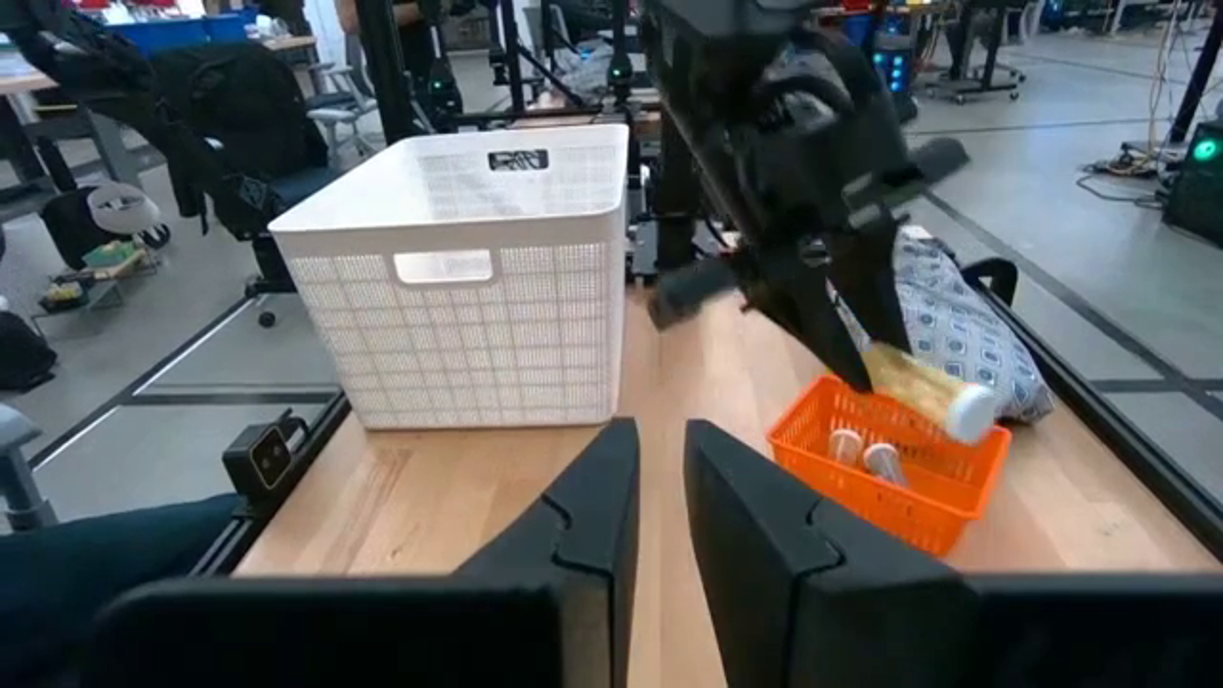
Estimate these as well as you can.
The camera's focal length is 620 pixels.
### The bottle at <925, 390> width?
24 mm

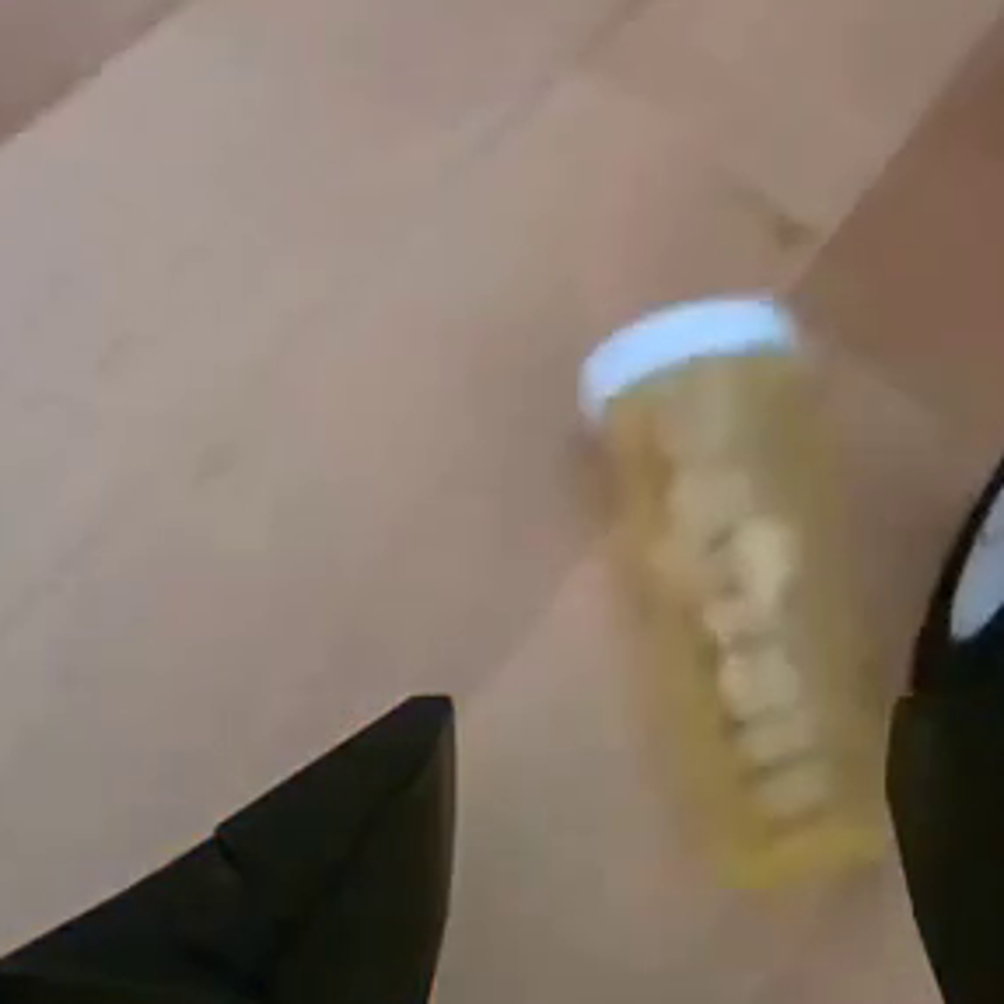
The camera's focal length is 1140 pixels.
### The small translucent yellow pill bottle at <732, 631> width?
28 mm

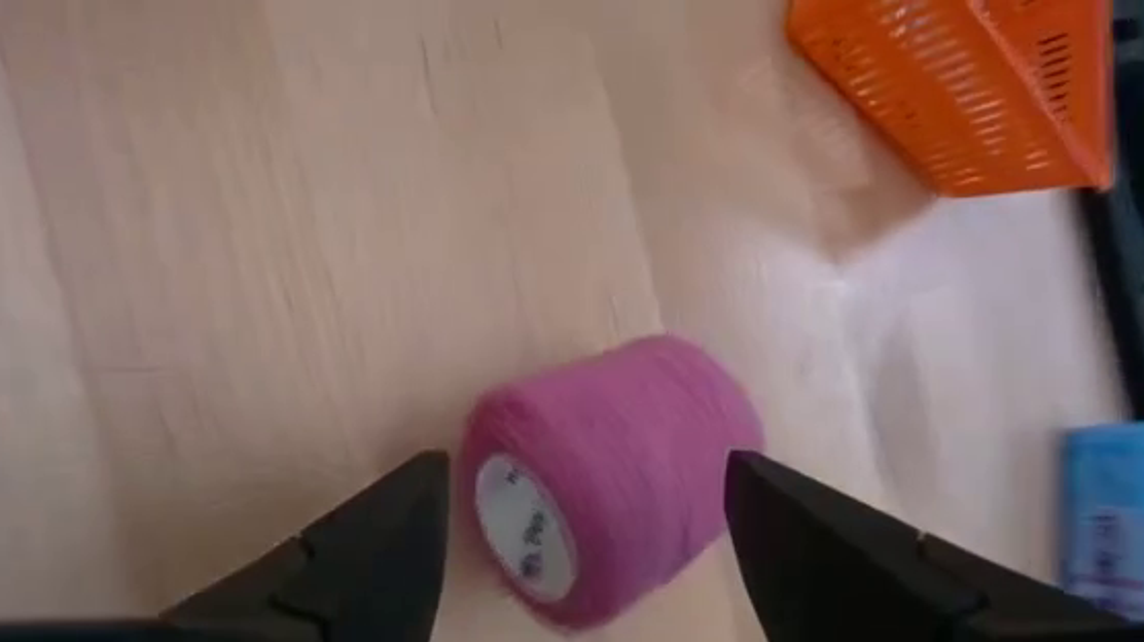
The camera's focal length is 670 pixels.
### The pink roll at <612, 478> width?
44 mm

